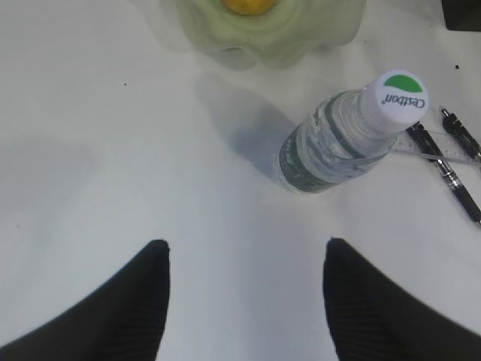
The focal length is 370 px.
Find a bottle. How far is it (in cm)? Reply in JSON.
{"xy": [349, 133], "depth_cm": 22.7}
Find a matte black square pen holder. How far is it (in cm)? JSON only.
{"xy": [461, 13], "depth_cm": 40.2}
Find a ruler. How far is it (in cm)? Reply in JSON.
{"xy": [404, 146], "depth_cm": 38.3}
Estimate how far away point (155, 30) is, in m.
0.375
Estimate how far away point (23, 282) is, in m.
0.312
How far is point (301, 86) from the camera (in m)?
0.387
